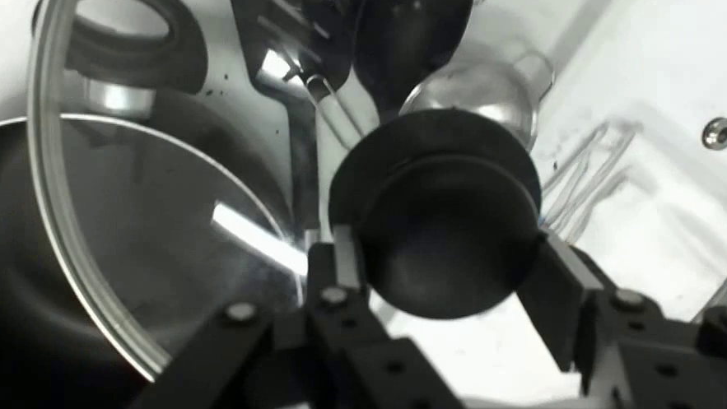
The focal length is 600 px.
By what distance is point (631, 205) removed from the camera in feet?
1.620

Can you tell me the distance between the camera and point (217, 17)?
0.387 metres

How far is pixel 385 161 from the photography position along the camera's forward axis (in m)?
0.165

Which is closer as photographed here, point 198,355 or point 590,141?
point 198,355

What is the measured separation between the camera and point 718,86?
0.462 meters

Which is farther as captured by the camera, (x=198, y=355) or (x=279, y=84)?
(x=279, y=84)

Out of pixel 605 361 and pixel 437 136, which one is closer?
pixel 605 361

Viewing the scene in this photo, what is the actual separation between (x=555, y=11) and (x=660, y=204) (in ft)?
0.612

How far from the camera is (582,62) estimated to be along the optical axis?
0.437 m

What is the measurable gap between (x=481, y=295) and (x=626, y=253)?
1.286 ft

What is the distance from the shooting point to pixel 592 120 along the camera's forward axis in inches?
18.07

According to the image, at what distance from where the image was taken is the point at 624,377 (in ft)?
0.332

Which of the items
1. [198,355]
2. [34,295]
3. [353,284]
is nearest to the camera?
[198,355]

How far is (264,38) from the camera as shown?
37.3cm

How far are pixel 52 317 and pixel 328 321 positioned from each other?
414mm

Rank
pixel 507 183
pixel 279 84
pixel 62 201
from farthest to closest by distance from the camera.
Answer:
pixel 279 84 > pixel 62 201 > pixel 507 183

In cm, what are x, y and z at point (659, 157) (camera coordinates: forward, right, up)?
(48.1, 22.8, 3.6)

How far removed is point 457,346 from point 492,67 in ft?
0.810

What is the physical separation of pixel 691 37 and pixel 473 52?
0.527 feet

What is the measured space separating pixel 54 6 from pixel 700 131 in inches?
18.08

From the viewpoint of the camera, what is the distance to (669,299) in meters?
0.536

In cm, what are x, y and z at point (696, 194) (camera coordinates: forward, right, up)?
(49.8, 26.5, 0.8)

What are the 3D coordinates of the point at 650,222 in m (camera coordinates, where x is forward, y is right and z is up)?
(0.503, 0.231, -0.015)
